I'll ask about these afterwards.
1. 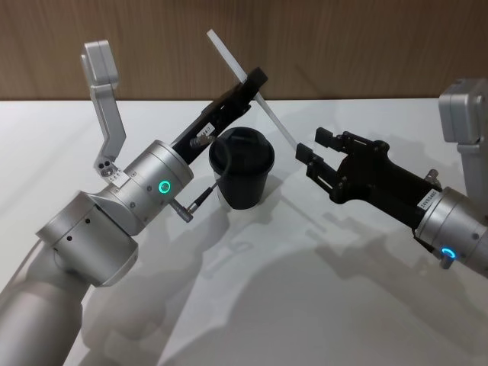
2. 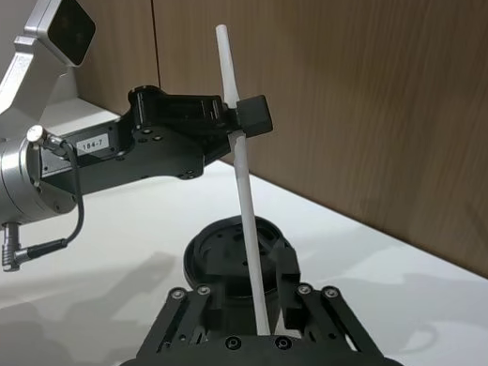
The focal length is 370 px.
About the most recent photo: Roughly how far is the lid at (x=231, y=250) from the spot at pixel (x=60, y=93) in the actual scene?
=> about 31.5 inches
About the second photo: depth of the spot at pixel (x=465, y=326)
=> about 14.3 inches
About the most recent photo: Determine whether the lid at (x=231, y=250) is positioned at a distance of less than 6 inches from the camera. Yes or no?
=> no
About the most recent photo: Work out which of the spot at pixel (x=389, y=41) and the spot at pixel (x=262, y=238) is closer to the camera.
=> the spot at pixel (x=262, y=238)
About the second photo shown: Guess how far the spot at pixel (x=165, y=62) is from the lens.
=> about 25.2 inches
